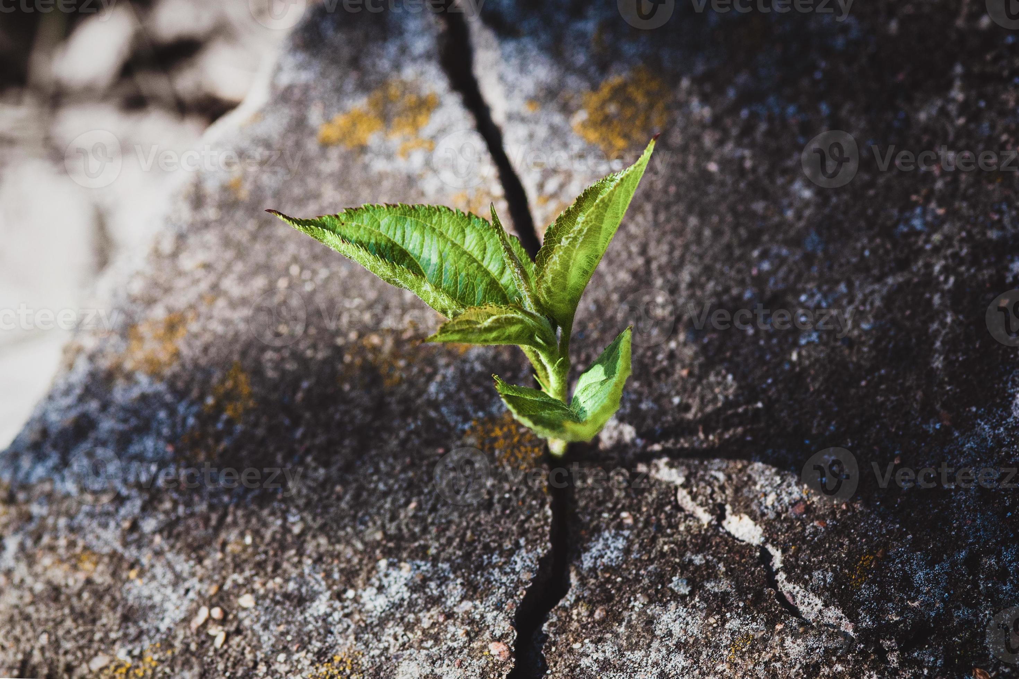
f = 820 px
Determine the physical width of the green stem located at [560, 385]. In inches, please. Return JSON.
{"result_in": 0.2}
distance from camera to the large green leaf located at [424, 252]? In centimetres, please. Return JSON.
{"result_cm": 16.6}
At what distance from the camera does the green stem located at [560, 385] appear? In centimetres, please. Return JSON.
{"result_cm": 18.0}
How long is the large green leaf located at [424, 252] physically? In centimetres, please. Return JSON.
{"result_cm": 5.1}
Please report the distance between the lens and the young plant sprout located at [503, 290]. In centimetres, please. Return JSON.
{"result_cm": 17.0}
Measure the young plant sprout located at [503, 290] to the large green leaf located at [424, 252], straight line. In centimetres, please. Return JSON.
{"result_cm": 1.8}
